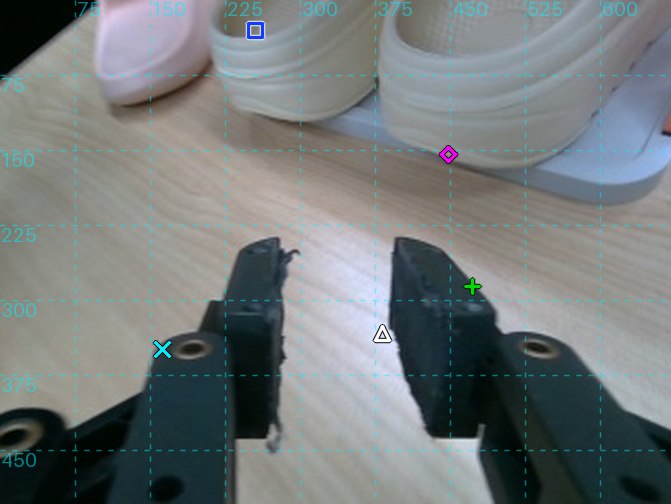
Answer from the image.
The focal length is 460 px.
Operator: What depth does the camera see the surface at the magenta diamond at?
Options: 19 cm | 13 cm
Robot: 19 cm
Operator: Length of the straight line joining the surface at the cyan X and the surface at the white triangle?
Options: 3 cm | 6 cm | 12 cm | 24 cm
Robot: 12 cm
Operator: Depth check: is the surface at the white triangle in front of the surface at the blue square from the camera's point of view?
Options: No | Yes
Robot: Yes
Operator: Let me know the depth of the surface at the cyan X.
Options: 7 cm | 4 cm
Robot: 7 cm
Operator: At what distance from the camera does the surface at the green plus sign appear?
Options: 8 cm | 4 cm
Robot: 8 cm
